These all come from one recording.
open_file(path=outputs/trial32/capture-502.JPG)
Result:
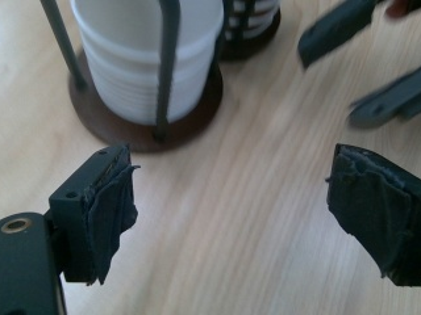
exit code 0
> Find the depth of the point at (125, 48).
13.3 centimeters
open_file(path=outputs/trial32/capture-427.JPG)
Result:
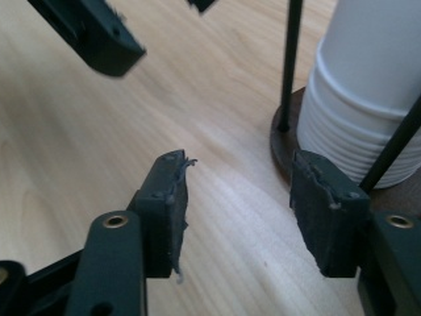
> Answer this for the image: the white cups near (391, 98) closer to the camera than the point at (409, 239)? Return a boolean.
false
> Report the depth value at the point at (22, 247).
17.9 centimeters
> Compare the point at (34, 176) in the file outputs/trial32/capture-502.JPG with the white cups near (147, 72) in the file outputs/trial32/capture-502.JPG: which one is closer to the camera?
the white cups near (147, 72) in the file outputs/trial32/capture-502.JPG
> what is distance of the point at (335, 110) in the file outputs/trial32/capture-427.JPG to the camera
13.7 centimeters
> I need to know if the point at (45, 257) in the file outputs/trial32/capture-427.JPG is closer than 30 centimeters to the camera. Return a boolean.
true
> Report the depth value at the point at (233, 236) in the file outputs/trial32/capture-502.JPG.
18.0 centimeters
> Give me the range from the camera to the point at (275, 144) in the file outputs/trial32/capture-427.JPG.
18.9 centimeters
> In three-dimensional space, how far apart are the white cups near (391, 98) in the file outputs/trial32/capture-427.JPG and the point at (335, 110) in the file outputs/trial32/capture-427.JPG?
2.7 centimeters
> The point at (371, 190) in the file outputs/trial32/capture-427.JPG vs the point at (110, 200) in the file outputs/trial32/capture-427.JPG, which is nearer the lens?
the point at (371, 190) in the file outputs/trial32/capture-427.JPG
